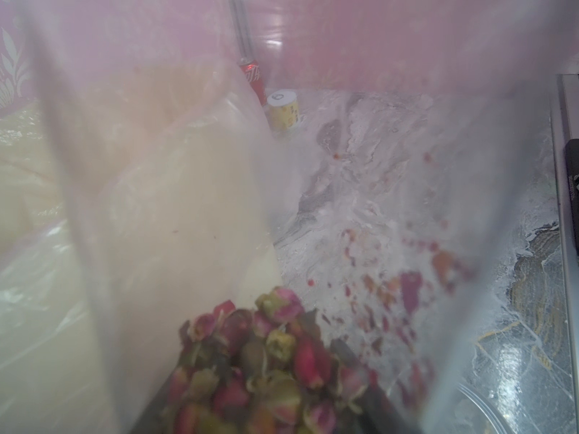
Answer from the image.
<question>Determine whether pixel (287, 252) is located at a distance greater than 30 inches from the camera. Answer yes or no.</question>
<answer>no</answer>
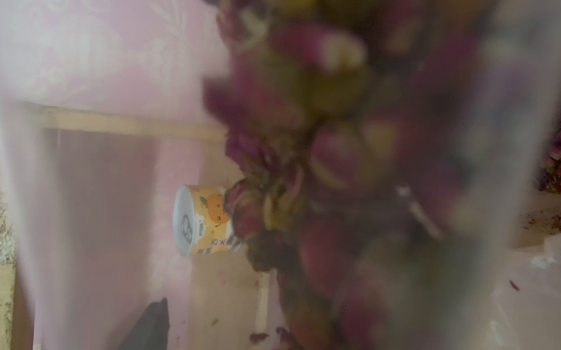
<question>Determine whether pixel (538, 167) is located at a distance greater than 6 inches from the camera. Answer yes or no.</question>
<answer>yes</answer>
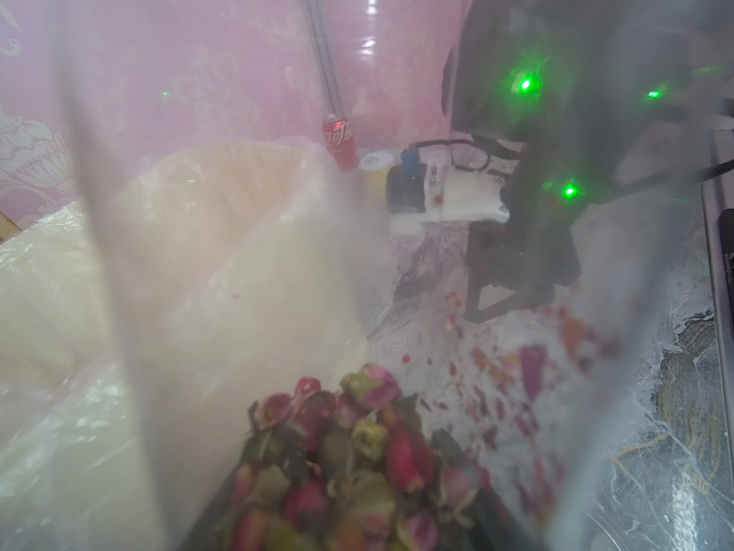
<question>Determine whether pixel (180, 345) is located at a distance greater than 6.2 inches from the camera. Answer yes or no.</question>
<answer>no</answer>
